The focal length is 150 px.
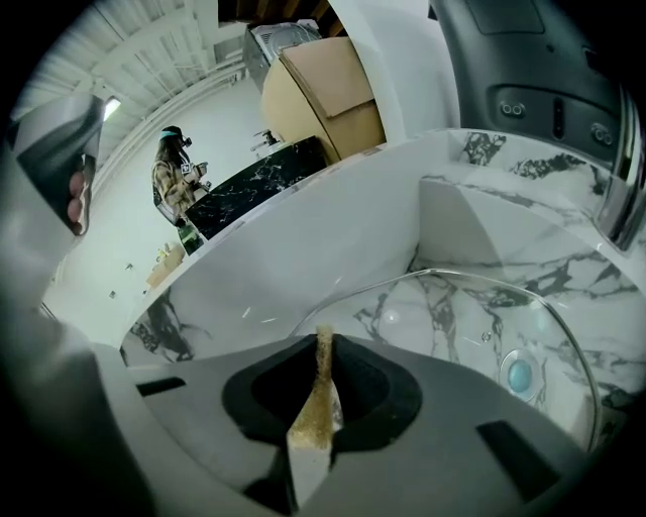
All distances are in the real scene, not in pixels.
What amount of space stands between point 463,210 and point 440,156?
0.076 m

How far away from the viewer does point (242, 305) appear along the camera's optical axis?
106 millimetres

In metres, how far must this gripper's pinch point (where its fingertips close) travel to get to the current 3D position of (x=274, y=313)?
0.042

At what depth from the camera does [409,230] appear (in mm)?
165

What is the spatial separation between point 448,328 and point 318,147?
0.599 m

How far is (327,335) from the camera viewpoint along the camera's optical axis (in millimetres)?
103

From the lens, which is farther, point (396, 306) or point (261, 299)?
point (396, 306)

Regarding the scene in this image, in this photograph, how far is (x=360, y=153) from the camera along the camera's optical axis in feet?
0.382

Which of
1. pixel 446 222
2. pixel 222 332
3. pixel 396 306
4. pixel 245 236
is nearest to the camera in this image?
pixel 245 236

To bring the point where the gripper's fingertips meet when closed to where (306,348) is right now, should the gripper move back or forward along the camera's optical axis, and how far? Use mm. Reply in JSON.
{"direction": "back", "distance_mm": 19}

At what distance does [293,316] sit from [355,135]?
56.8 centimetres

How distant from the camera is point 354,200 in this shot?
0.110m

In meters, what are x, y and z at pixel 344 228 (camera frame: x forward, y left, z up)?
(0.119, -0.016, 0.025)

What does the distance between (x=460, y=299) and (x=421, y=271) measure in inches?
2.61

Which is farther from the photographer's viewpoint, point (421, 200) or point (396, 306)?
point (396, 306)

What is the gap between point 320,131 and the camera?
16.16 inches

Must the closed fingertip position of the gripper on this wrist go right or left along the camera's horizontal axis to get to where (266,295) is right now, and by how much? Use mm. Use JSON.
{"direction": "left", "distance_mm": 38}

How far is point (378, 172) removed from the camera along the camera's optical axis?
0.107 metres

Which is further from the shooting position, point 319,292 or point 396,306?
point 396,306

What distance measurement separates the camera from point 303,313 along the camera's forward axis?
0.143 metres

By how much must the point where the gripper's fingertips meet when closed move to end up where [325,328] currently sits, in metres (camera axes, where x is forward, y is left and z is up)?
(0.001, -0.007, 0.002)

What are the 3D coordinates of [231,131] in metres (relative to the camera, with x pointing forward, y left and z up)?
(1.347, 1.125, 1.549)

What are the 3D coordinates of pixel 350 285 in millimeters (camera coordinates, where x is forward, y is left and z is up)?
(158, -27, -27)

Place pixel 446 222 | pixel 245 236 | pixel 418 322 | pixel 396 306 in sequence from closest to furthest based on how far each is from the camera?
pixel 245 236 → pixel 446 222 → pixel 418 322 → pixel 396 306

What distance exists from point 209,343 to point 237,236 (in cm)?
10.4

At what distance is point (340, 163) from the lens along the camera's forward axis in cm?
11.0

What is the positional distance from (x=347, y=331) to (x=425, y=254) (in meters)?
0.148
